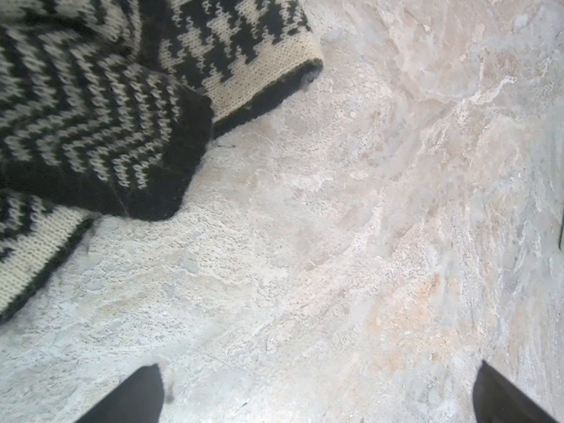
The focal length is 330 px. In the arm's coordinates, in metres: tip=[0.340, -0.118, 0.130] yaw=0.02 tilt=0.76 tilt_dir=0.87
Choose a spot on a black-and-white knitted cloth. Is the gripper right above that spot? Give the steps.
Black-and-white knitted cloth: at (14, 58)
Spot straight below the gripper: (216, 290)
Gap right in the image: about -0.081 m
Gap up in the image: about 0.089 m
Image right, in the arm's axes = (cos(yaw), sin(yaw)) = (cos(0.02), sin(0.02)) = (1.000, 0.020)
Image up, in the arm's axes = (-sin(yaw), cos(yaw)) = (-0.020, 1.000)
Move = gap right * image right + gap up * image up = -0.081 * (1.000, 0.020) + 0.089 * (-0.020, 1.000) = (-0.083, 0.087) m
Target = tip + move = (0.340, -0.118) + (-0.083, 0.087) = (0.257, -0.031) m
Length of the move = sqrt((-0.083)^2 + 0.087^2) = 0.120 m
Lined up (within 0.02 m)? 0.120 >= 0.02, so no
